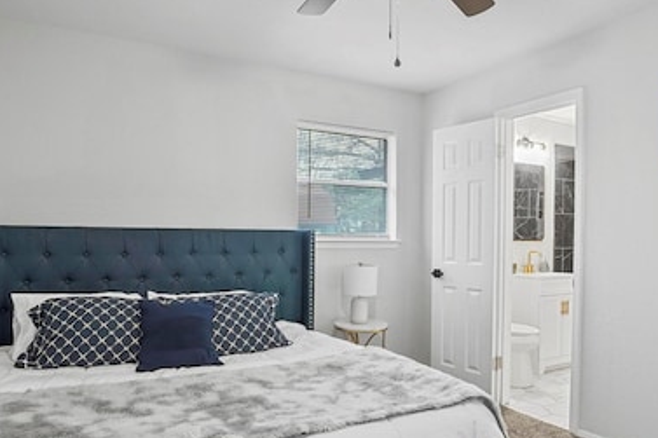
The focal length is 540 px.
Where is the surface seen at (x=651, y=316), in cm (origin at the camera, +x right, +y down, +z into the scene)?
(178, 54, 280)

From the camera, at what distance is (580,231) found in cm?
325

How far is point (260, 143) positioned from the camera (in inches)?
158

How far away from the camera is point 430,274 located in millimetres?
4520

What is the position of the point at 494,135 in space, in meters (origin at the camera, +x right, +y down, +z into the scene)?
(1.20, -0.60, 3.83)

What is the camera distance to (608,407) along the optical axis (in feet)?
9.85

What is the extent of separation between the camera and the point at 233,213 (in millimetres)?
3887

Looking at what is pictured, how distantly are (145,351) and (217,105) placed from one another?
6.15 feet

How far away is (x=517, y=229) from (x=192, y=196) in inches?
120

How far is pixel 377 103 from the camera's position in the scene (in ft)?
14.7

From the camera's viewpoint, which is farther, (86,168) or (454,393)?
(86,168)

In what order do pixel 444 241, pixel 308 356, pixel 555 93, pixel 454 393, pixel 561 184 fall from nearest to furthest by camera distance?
pixel 454 393
pixel 308 356
pixel 555 93
pixel 444 241
pixel 561 184

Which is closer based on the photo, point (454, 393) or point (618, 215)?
point (454, 393)

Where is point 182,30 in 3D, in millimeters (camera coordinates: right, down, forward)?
(-871, -1131, 3412)

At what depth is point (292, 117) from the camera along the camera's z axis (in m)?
4.13

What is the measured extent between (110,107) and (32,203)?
747mm

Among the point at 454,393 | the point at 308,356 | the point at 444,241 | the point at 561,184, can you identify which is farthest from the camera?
the point at 561,184

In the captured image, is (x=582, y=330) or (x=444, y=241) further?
(x=444, y=241)

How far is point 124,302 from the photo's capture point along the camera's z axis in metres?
2.94

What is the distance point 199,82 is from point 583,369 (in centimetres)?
313

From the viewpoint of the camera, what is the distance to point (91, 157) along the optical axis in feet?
11.5

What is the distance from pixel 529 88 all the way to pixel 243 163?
206cm

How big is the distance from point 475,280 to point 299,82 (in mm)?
1991
